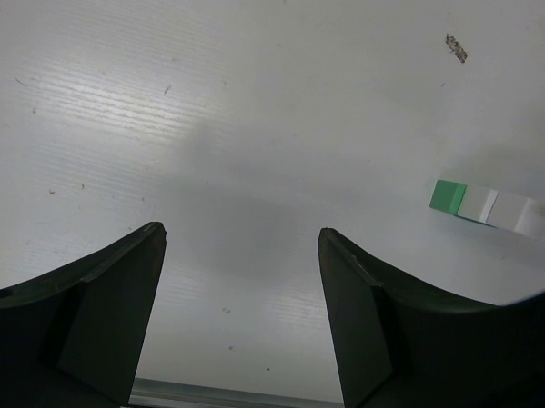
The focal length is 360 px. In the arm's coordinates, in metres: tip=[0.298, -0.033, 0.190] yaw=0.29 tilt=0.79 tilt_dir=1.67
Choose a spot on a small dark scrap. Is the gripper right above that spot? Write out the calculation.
Small dark scrap: at (455, 46)
Where the gripper would land: (212, 189)
Error right in the image ≈ 0.233 m
Error up in the image ≈ 0.137 m
Image right, in the arm's axes = (cos(yaw), sin(yaw)) = (cos(0.29), sin(0.29)) = (0.958, 0.286)
Image up, in the arm's axes = (-sin(yaw), cos(yaw)) = (-0.286, 0.958)
Move = error right × image right + error up × image up = 0.233 × (0.958, 0.286) + 0.137 × (-0.286, 0.958) = (0.184, 0.198) m
Goal = tip + move = (0.298, -0.033) + (0.184, 0.198) = (0.482, 0.165) m
Distance to move = √(0.184² + 0.198²) = 0.270 m
Lined up (within 0.02 m)? 0.270 ≥ 0.02, so no
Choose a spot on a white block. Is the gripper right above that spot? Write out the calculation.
White block: at (479, 198)
Where the gripper would land: (212, 189)
Error right in the image ≈ 0.232 m
Error up in the image ≈ -0.006 m
Image right, in the arm's axes = (cos(yaw), sin(yaw)) = (cos(0.29), sin(0.29)) = (0.958, 0.286)
Image up, in the arm's axes = (-sin(yaw), cos(yaw)) = (-0.286, 0.958)
Move = error right × image right + error up × image up = 0.232 × (0.958, 0.286) + (-0.006) × (-0.286, 0.958) = (0.224, 0.061) m
Goal = tip + move = (0.298, -0.033) + (0.224, 0.061) = (0.522, 0.028) m
Distance to move = √(0.224² + 0.061²) = 0.232 m
Lined up (within 0.02 m)? 0.232 ≥ 0.02, so no
